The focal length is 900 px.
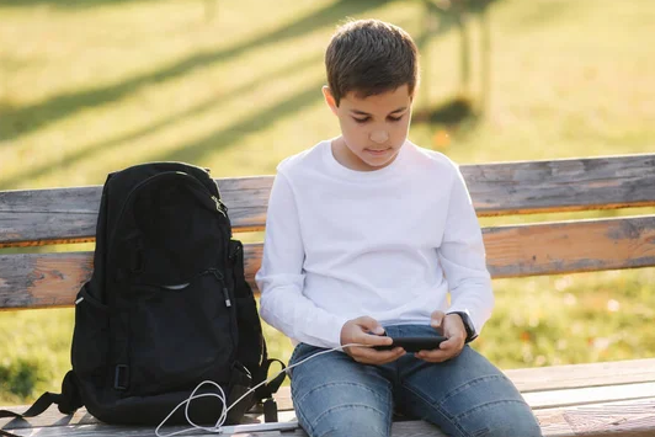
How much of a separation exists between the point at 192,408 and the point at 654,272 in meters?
3.93

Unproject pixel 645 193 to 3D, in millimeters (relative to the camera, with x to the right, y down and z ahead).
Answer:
(1278, -99, 3603)

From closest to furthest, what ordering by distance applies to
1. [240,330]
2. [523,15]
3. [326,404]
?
[326,404]
[240,330]
[523,15]

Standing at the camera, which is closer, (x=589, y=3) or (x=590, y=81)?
(x=590, y=81)

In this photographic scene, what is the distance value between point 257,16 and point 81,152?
791 cm

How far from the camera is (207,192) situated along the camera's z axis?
9.77 feet

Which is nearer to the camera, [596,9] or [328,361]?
[328,361]

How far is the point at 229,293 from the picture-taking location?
9.62 ft

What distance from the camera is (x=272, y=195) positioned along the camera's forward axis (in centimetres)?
298

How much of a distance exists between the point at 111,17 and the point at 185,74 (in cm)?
408

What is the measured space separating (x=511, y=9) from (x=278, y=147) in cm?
933

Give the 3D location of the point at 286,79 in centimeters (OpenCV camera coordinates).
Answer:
(-54, -181, 1176)

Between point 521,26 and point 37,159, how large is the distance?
374 inches

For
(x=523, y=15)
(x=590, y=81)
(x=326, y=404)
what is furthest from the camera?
(x=523, y=15)

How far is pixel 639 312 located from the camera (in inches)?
205

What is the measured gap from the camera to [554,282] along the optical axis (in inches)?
230

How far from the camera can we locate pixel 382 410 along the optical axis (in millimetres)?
2551

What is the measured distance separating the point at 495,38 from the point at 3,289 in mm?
12044

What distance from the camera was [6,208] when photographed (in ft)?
10.6

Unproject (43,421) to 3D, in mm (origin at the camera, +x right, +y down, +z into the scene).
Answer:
(-907, 650, 2882)

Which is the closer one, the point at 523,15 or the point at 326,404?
the point at 326,404

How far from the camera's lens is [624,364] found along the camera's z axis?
331cm

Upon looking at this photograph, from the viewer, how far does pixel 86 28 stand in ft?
46.5
